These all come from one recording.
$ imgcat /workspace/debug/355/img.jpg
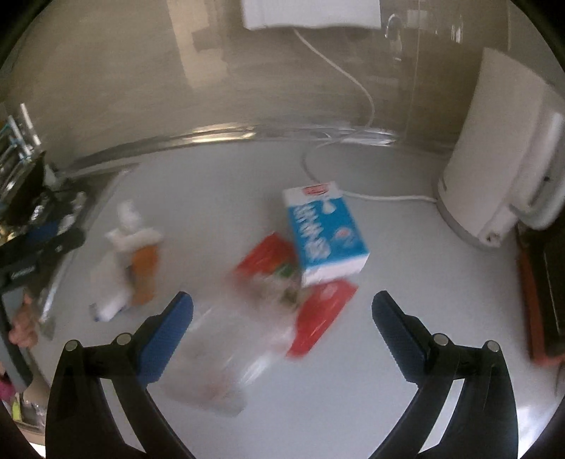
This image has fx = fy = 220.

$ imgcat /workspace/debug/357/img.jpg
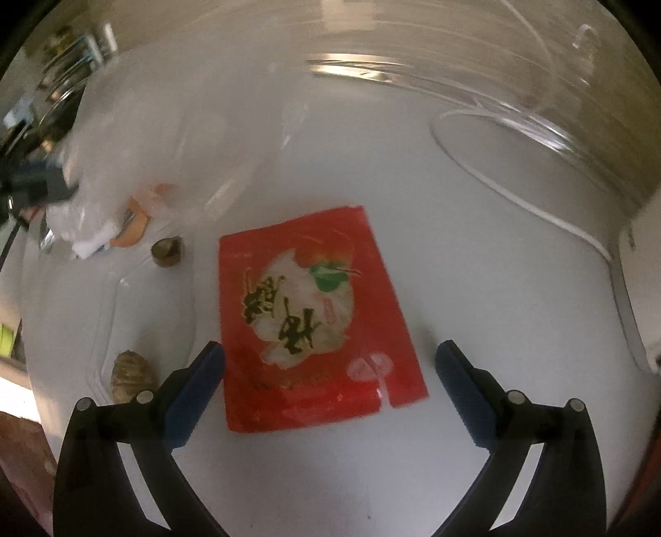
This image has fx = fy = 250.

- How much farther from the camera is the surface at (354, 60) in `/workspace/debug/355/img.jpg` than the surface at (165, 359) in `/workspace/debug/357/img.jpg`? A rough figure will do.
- 130 mm
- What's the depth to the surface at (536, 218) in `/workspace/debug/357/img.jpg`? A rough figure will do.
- About 146 mm
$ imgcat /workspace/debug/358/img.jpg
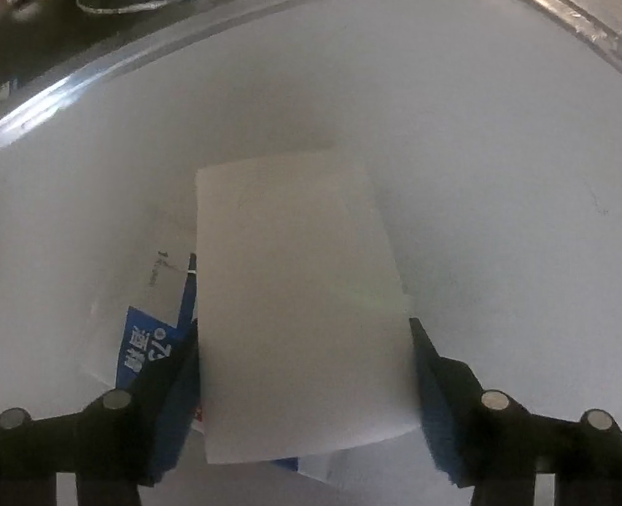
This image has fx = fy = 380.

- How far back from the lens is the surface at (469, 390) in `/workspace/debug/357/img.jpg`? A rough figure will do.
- About 73 mm
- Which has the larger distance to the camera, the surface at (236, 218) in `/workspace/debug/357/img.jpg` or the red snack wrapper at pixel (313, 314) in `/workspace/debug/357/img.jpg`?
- The surface at (236, 218) in `/workspace/debug/357/img.jpg`
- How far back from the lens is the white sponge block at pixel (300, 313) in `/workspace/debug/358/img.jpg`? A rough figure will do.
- About 112 mm
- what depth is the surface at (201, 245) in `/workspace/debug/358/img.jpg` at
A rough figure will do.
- About 123 mm
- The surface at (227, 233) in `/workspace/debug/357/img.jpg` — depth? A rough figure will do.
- About 162 mm
